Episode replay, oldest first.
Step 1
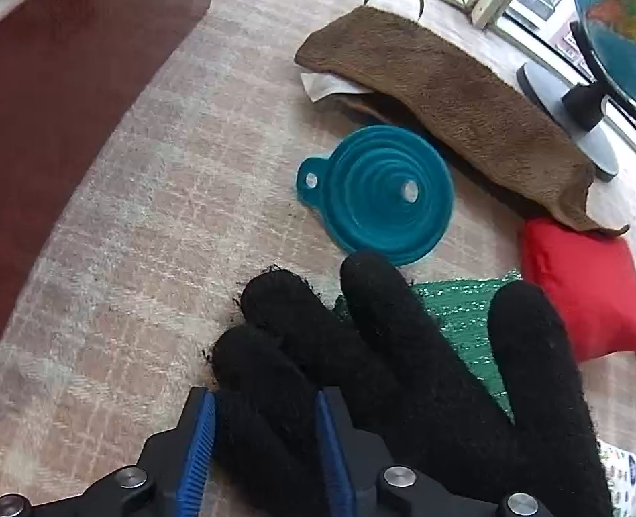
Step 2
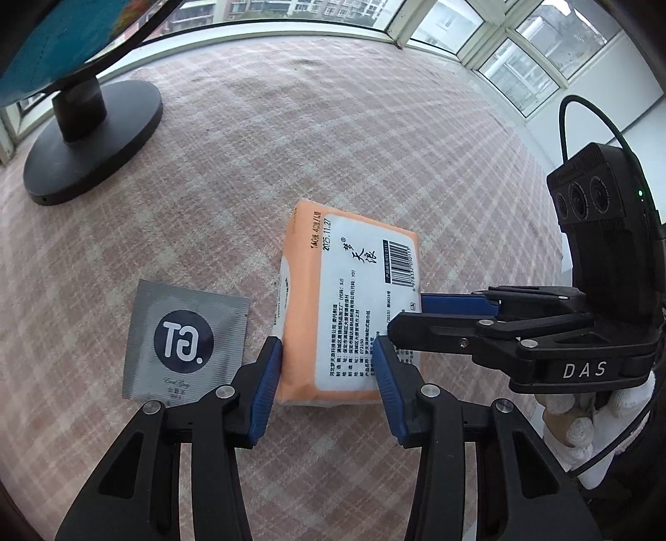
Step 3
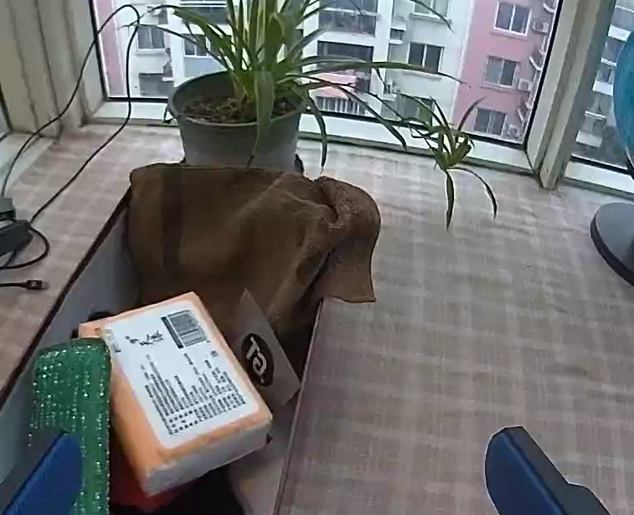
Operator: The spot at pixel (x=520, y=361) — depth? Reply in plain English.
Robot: Depth: 44.2 centimetres.
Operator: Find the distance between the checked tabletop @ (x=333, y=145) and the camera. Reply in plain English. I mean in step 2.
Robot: Roughly 22.8 centimetres from the viewpoint.
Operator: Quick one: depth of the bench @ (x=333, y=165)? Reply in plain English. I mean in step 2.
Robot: The bench @ (x=333, y=165) sits about 21.8 centimetres away.
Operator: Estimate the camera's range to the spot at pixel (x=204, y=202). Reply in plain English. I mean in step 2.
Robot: That's 16.5 centimetres.
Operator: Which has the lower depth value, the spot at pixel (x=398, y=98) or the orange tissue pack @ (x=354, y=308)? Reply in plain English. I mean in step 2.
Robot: The orange tissue pack @ (x=354, y=308) is closer.
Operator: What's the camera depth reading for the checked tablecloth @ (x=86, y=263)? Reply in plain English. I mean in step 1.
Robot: Maybe 15.1 centimetres.
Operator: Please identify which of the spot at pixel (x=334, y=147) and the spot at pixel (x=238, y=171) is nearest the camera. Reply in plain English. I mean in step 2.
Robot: The closer one is the spot at pixel (x=238, y=171).
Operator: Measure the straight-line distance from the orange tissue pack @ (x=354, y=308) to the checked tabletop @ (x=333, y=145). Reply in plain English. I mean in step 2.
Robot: About 17.5 centimetres, straight-line.
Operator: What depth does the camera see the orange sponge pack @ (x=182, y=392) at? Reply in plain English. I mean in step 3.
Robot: It's roughly 28.1 centimetres from the lens.
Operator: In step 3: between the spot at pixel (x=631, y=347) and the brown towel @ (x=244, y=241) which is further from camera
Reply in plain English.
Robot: That's the spot at pixel (x=631, y=347).
